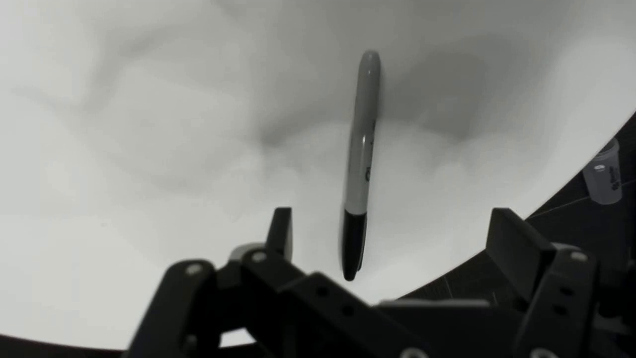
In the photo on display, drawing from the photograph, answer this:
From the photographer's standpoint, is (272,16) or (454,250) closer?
(272,16)

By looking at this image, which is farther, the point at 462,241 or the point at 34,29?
the point at 462,241

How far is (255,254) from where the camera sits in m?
0.115

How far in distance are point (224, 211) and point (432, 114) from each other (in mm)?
128

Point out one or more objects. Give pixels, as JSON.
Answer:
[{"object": "clear plastic container", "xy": [603, 173]}]

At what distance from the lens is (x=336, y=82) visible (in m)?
0.183

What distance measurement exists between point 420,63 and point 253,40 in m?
0.082

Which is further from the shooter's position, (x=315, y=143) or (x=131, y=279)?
(x=131, y=279)

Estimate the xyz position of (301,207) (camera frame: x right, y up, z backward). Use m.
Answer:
(-0.011, -0.016, -0.214)

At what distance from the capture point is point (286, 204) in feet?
0.700

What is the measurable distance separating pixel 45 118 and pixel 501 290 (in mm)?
1343

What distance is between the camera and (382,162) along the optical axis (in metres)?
0.204

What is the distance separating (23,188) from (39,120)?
44mm

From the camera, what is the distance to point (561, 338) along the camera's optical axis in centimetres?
7.3

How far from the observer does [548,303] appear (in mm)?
87

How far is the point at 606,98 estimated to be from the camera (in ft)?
0.632

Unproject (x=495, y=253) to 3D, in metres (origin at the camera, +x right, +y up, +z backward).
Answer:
(0.073, -0.030, -0.153)

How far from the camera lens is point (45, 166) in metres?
0.196
